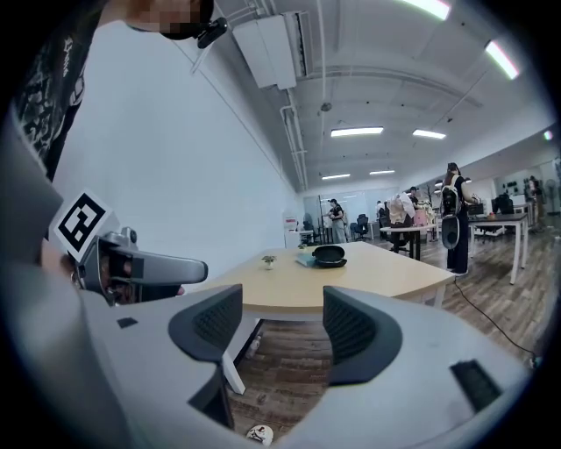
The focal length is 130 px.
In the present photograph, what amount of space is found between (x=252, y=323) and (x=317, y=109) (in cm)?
398.7

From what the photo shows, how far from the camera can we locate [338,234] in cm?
351.3

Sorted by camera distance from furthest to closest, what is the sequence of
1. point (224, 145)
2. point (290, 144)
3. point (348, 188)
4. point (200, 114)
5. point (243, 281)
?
1. point (348, 188)
2. point (290, 144)
3. point (224, 145)
4. point (200, 114)
5. point (243, 281)

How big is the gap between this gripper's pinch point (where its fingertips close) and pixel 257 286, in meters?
0.463

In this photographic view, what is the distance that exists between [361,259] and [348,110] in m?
3.620

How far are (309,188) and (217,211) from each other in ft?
17.274

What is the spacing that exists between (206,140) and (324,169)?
5.505 m

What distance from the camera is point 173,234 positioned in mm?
467

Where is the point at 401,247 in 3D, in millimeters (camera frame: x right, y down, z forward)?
(2596, 588, 2249)

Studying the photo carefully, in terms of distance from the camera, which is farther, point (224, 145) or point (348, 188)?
point (348, 188)

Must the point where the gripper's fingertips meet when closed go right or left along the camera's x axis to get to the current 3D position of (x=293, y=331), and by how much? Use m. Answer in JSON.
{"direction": "right", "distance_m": 0.118}

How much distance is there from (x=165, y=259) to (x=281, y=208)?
2654mm

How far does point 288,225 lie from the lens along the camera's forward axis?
2.705 m

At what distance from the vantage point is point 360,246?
3.183 ft

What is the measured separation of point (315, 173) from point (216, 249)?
5611 mm

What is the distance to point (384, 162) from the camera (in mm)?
4610

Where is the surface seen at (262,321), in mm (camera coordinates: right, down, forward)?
(-198, 1062, 1184)

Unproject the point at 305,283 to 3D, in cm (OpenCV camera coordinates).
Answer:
(9.5, 24.7, 48.3)

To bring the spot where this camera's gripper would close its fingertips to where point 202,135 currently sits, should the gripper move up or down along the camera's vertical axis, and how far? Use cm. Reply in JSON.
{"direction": "up", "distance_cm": 59.1}

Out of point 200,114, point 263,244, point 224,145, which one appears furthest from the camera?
point 263,244

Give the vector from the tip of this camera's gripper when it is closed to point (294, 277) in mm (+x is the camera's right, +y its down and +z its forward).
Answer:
(68, 202, 455)

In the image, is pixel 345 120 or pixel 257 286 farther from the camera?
pixel 345 120

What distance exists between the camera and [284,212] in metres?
2.752

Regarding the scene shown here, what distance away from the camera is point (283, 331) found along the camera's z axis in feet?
3.376

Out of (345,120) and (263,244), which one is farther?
(345,120)

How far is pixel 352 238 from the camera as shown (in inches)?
203.16

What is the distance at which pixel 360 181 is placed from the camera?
4985 millimetres
